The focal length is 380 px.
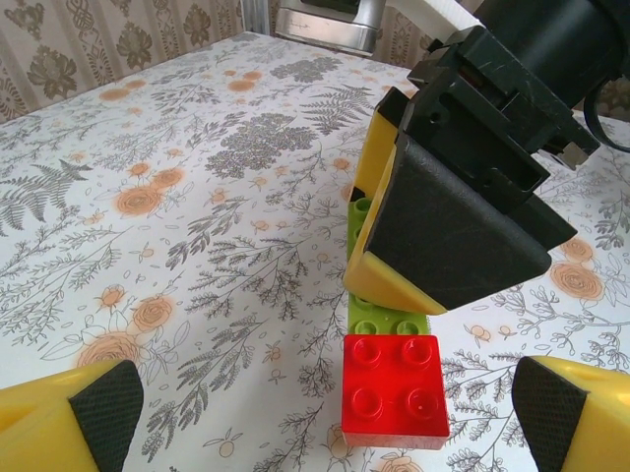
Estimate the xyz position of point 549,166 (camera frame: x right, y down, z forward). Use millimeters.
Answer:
(265, -80, 435)

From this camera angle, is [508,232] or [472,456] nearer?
[508,232]

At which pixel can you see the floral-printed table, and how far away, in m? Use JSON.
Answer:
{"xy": [148, 197], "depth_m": 0.381}

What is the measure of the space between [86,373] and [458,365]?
0.769 feet

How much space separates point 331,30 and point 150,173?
1.062ft

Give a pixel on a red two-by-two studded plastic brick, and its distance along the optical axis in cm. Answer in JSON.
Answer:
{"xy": [394, 390], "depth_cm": 12.1}

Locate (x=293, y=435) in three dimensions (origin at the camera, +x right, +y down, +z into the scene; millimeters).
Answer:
(-14, 117, 224)

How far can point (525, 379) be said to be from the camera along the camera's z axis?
8.9cm

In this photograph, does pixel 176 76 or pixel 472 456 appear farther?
pixel 176 76

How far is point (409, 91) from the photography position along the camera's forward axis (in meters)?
0.573

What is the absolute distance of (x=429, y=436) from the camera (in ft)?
0.369

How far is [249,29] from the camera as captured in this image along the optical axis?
81.0 centimetres

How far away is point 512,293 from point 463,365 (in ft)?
0.273

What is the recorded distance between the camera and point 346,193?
391mm

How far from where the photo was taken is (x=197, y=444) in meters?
0.219

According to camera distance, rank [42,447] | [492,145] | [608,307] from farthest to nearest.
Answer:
[608,307] → [492,145] → [42,447]

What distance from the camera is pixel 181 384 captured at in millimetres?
244

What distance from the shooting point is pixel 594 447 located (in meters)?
0.068

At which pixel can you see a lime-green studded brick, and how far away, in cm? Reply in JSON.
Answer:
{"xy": [387, 317], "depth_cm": 14.6}

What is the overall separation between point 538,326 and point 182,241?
29.4 centimetres
